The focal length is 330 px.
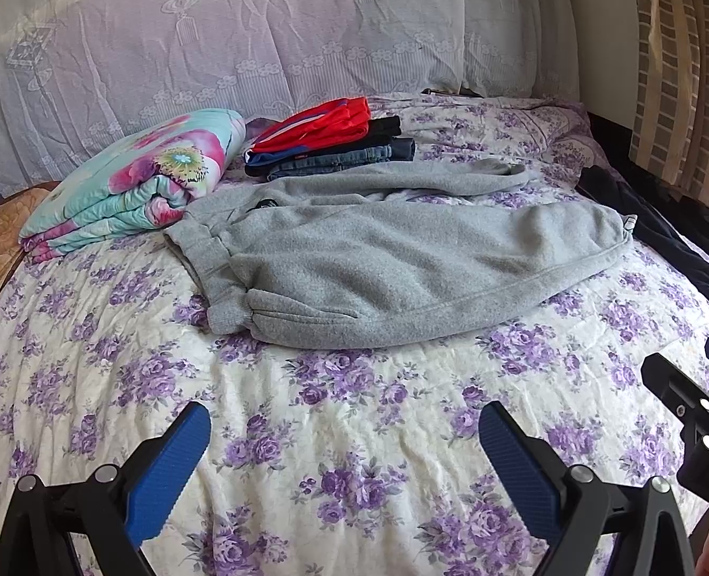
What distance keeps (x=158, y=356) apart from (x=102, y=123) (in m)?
0.823

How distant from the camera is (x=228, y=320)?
274 mm

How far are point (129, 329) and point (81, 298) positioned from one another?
0.145 m

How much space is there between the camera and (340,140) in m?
0.528

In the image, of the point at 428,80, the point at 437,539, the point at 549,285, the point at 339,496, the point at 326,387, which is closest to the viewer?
the point at 437,539

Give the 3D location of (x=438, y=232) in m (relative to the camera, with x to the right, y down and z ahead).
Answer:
(0.098, -0.066, 0.370)

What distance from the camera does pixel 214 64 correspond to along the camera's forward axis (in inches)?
24.61

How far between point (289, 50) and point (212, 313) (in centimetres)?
72.6

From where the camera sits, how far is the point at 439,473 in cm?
17.9

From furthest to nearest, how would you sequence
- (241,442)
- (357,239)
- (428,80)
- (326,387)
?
(428,80) → (357,239) → (326,387) → (241,442)

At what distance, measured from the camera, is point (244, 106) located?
72.8 cm

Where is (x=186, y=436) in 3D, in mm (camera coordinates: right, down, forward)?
(-53, 46, 86)

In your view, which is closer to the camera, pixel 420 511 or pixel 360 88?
pixel 420 511

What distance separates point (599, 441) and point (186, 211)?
512 mm

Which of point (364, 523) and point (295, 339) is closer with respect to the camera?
point (364, 523)

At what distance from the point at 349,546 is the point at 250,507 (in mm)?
67

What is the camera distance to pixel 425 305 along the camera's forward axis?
0.273 m

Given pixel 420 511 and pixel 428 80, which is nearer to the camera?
pixel 420 511

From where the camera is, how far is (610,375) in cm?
22.0

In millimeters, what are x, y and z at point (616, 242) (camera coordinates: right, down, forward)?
(407, -80, 384)

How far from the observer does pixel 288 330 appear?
262 mm

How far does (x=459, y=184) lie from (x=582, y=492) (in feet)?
1.662

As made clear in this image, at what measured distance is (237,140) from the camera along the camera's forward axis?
669 mm
